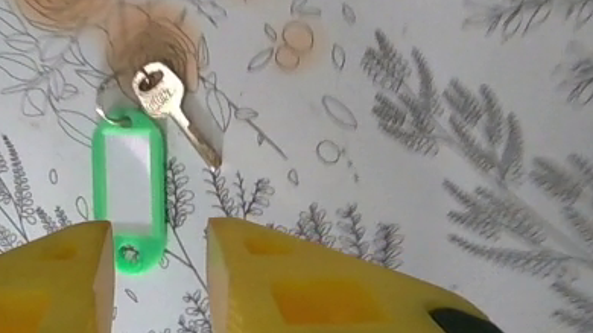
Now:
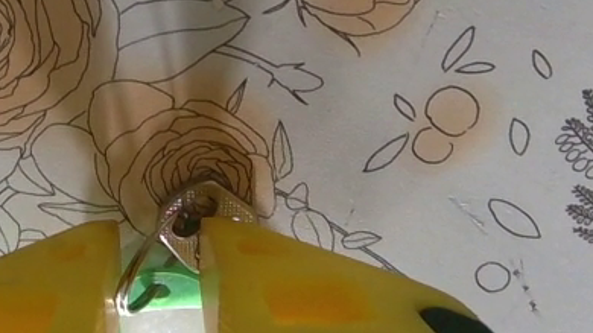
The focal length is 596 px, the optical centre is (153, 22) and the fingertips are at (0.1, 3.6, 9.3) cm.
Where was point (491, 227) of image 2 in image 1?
[326, 115]
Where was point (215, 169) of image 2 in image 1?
[166, 58]
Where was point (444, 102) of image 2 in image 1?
[293, 30]
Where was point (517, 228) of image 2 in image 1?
[342, 118]
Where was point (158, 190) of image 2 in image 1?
[136, 68]
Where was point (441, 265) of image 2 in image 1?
[296, 140]
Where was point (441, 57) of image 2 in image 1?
[290, 3]
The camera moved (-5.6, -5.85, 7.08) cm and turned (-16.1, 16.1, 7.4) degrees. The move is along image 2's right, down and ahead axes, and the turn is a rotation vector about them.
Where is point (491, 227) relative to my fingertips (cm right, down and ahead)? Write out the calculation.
In image 1: (326, 115)
Lens distortion: small
Without the rotation = (326, 115) rotated by (16.1, -16.1, -7.4) degrees = (153, -66)
Shift in x = 153 - 491 = -338 px
Pixels from centre = 153 - 153 = 0 px
Depth = (focal length · move right - pixels from centre · move ahead) / shift = (596 · (-5.6) - 0 · 7.08) / (-338) = (-3337.6 - 0) / (-338) = -3337.6 / (-338) = 9.9 cm
Right of the camera = (x - centre x) · depth / focal length = (491 - 153) · 9.9 / 596 = 5.6 cm
Down from the camera = (y - centre y) · depth / focal length = (227 - 22) · 9.9 / 596 = 3.4 cm
From the fingertips = (right, down, depth) - fingertips = (5.6, 3.4, 9.9) - (0.1, 3.6, 9.3) = (5.5, -0.2, 0.6) cm
If I closed now, would that point be between the fingertips? no
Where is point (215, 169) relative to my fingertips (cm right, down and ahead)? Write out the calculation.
In image 1: (166, 58)
Lens distortion: small
Without the rotation = (166, 58) rotated by (16.1, -16.1, -7.4) degrees = (-14, -105)
Shift in y = -105 - 169 = -274 px
Pixels from centre = -105 - 22 = -127 px
Depth = (focal length · move down - pixels from centre · move ahead) / shift = (596 · (-5.85) - (-127) · 7.08) / (-274) = (-3486.6 - (-899.16)) / (-274) = -2587.44 / (-274) = 9.4 cm
Right of the camera = (x - centre x) · depth / focal length = (215 - 153) · 9.4 / 596 = 1.0 cm
Down from the camera = (y - centre y) · depth / focal length = (169 - 22) · 9.4 / 596 = 2.3 cm
From the fingertips = (right, down, depth) - fingertips = (1.0, 2.3, 9.4) - (0.1, 3.6, 9.3) = (0.9, -1.3, 0.1) cm
If I closed now, would that point be between the fingertips? maybe
